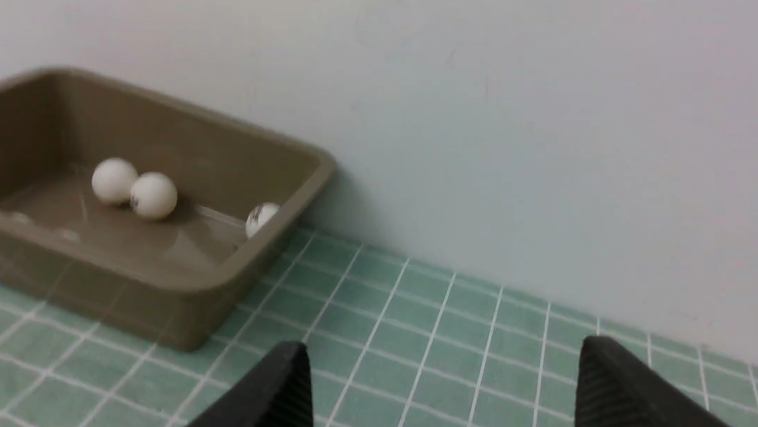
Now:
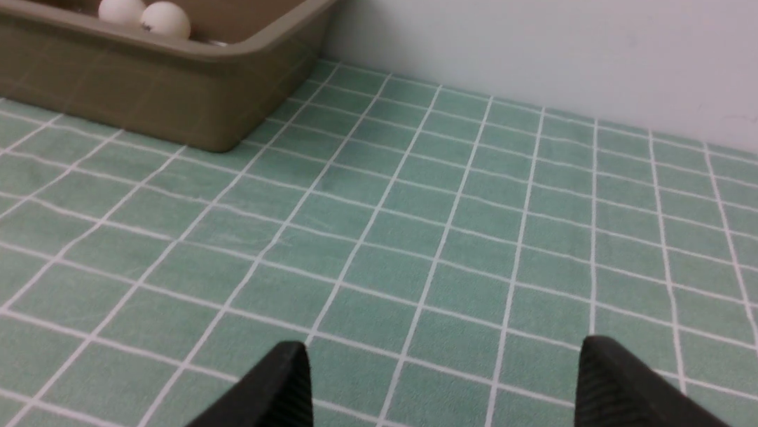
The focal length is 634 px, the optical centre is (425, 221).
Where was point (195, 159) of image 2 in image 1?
[164, 360]
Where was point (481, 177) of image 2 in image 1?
[433, 380]
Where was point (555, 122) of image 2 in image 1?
[510, 307]
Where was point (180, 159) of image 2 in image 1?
[149, 361]
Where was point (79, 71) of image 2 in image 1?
[62, 278]
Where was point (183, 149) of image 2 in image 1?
[154, 348]
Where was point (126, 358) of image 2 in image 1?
out of view
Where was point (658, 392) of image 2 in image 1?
on the gripper
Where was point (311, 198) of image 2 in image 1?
hidden
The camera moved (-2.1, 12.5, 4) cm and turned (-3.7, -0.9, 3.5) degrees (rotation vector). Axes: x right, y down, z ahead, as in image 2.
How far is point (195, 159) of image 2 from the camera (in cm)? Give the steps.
Same point in image 1: (164, 360)
Lens distortion: small
Corrected for the turn = (164, 360) rotated by (3.7, 0.9, -3.5) degrees = (186, 332)
Shift in y = 332 - 159 = 173 px
Pixels from centre = 332 - 221 = 111 px
Depth = (focal length * move down - pixels from centre * move ahead) / shift = (634 * 12.5 - 111 * 4) / 173 = (7925 - 444) / 173 = 7481 / 173 = 43.2 cm
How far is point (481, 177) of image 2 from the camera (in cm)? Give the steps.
Same point in image 1: (433, 380)
Lens distortion: small
Corrected for the turn = (433, 380) rotated by (3.7, 0.9, -3.5) degrees = (451, 336)
Shift in y = 336 - 177 = 159 px
Pixels from centre = 336 - 221 = 115 px
Depth = (focal length * move down - pixels from centre * move ahead) / shift = (634 * 12.5 - 115 * 4) / 159 = (7925 - 460) / 159 = 7465 / 159 = 46.9 cm
